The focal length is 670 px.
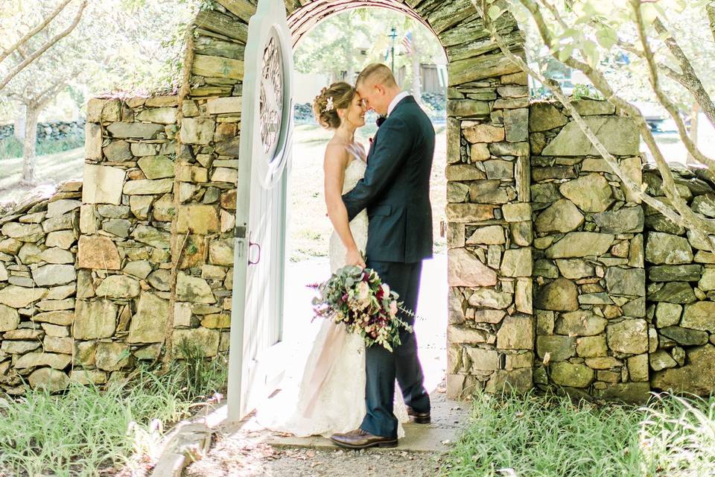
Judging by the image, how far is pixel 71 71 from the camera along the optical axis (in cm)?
1050

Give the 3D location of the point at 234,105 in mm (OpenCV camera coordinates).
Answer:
(-840, -911, 4594)

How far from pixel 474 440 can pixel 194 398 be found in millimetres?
1872

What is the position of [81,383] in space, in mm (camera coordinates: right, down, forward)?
(-1866, 980, 4531)

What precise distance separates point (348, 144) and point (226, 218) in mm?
1253

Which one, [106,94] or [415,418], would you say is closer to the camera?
[415,418]

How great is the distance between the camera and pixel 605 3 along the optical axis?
222cm

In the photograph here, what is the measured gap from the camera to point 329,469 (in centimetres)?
342

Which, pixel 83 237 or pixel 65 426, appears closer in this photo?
pixel 65 426

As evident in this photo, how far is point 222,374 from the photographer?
4.56 meters

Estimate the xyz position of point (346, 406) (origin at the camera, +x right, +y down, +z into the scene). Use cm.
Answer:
(-6, 95, 380)

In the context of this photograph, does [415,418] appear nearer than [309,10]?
Yes

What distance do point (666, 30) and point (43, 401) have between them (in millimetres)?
3872

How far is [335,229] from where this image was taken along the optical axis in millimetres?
3695

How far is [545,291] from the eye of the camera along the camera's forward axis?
4496mm

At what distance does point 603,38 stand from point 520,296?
239 centimetres

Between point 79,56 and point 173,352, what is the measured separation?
732 centimetres

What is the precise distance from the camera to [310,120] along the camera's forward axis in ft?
66.8

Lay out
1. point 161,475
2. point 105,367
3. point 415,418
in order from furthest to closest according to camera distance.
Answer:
1. point 105,367
2. point 415,418
3. point 161,475

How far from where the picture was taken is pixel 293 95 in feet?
15.1

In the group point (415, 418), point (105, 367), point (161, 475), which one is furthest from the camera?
point (105, 367)

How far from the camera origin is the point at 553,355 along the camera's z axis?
4480mm

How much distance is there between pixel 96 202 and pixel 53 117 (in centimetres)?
1377
